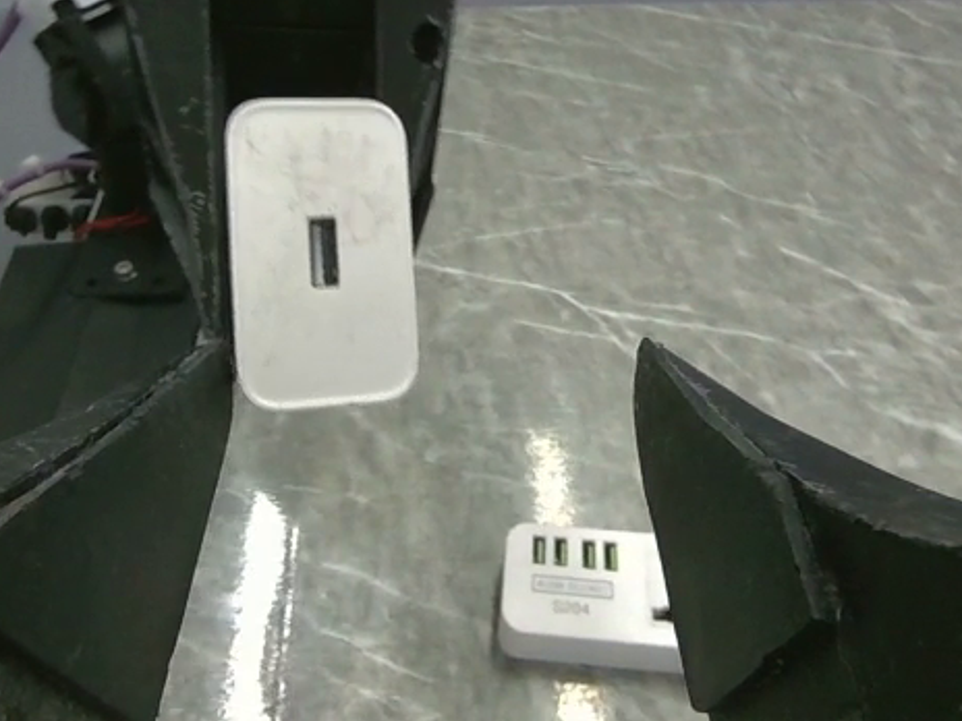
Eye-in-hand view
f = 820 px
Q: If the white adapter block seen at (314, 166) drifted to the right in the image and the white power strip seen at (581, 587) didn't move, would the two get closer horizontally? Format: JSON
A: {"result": "yes"}
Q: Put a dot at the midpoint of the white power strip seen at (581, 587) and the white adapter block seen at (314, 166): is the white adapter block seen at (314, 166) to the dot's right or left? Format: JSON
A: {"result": "left"}
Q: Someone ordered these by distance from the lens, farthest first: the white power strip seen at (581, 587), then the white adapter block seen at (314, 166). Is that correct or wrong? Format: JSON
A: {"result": "correct"}
